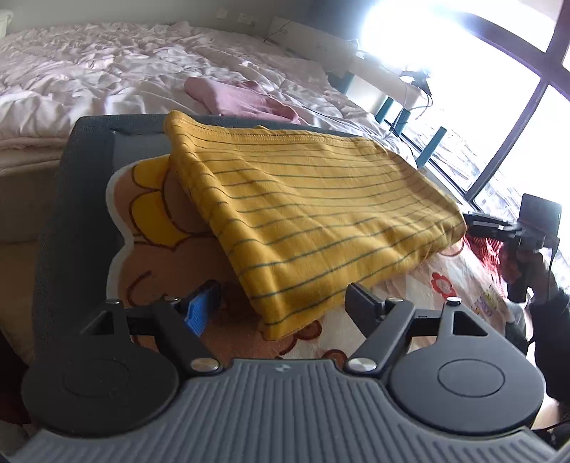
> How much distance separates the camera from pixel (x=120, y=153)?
Approximately 24.1 centimetres.
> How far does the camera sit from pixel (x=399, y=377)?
Close to 5.4 centimetres.
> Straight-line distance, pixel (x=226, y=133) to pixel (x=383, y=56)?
About 107.7 centimetres apart.
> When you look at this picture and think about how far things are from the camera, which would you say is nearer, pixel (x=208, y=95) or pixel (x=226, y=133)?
Pixel (x=226, y=133) is the nearer one.
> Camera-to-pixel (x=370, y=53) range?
Close to 98.2 centimetres.
